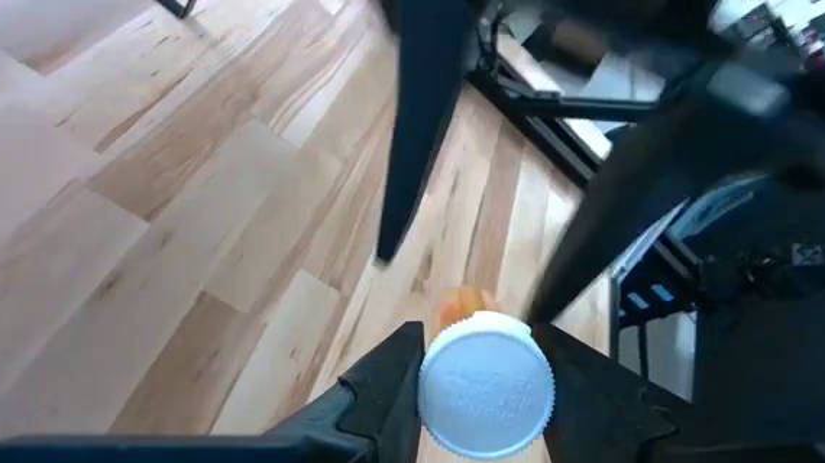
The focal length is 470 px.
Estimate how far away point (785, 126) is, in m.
0.134
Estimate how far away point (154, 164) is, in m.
0.288
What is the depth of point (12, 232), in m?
0.231
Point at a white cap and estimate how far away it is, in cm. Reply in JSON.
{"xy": [487, 388], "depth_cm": 8.6}
